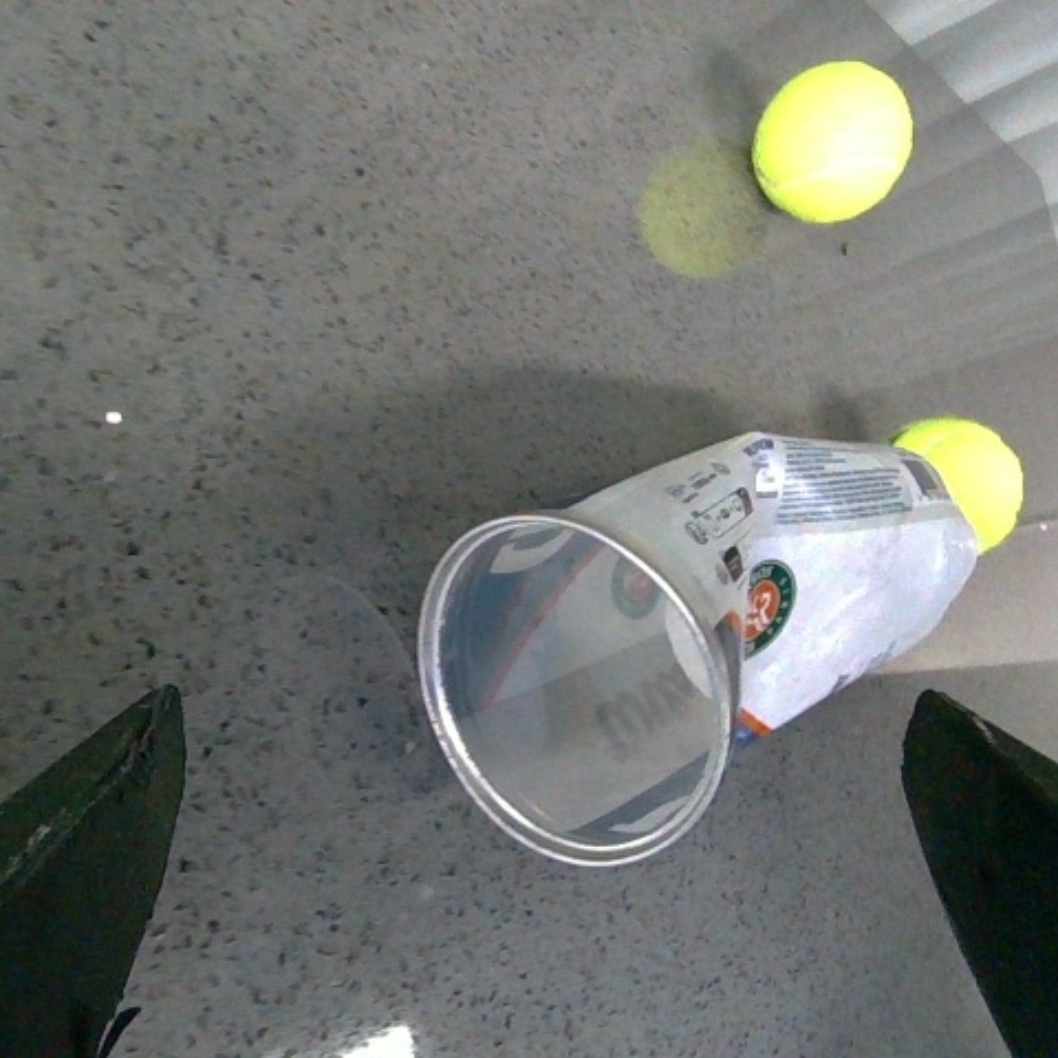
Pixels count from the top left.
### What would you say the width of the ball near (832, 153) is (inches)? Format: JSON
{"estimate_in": 2.6}

